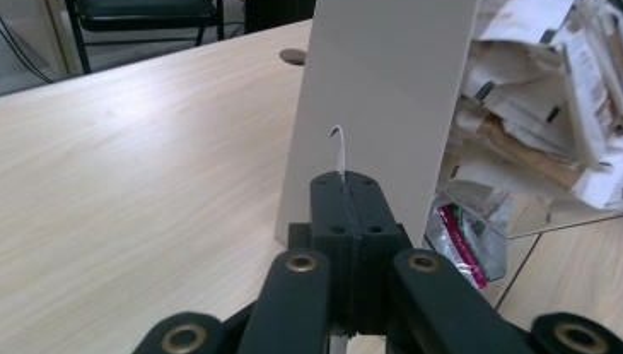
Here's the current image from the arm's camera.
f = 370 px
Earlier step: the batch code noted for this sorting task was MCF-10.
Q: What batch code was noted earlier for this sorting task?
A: The batch code noted earlier was MCF-10.
Q: How far from the camera would you say the sachet located at x=338, y=149 is? I need it in metres.
A: 0.210
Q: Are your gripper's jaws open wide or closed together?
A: My gripper's jaws are closed together.
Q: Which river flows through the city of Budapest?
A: The Danube
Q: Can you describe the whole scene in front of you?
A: My dark gripper is over a pale wood-grain table, with a thin white piece of something showing at its tip. A plain greyish-white panel is behind it, and on the right a clear container holds many white and brown packets, with a silver and magenta packet nearby. Part of a dark chair is visible in the background.
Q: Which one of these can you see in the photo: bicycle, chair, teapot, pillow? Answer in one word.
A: Chair
